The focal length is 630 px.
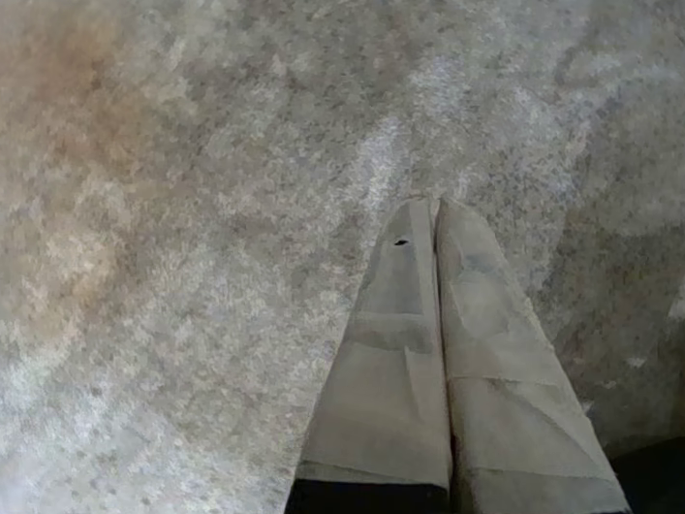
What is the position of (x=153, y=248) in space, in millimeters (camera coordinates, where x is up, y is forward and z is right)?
(7, 525, -156)

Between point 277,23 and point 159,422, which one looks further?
point 159,422

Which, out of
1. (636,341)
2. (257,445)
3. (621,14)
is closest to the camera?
(621,14)

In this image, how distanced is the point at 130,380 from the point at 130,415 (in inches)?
1.31

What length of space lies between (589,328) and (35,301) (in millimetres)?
468

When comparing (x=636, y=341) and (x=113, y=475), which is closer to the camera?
(x=636, y=341)

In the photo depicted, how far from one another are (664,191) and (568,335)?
0.138 metres

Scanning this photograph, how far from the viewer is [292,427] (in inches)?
21.68

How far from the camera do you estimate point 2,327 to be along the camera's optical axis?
0.553 m

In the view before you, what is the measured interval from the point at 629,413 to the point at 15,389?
53.5 centimetres

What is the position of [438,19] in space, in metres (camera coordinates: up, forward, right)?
(0.179, 0.466, 0.073)

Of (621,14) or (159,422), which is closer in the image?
(621,14)

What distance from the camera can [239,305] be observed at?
53.0cm

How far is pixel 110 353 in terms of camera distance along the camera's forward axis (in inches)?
21.64

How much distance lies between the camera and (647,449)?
52.0 centimetres

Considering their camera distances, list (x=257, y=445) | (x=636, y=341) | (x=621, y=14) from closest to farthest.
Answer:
(x=621, y=14), (x=636, y=341), (x=257, y=445)

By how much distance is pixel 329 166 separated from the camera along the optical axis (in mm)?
498

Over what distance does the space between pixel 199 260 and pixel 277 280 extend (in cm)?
6.7

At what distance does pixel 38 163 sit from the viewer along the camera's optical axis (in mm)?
517

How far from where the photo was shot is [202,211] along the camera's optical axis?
1.688 ft

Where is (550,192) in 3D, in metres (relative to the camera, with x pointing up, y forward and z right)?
(0.051, 0.487, 0.165)

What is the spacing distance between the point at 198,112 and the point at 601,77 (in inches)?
12.33

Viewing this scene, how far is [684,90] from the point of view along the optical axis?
46.1 cm
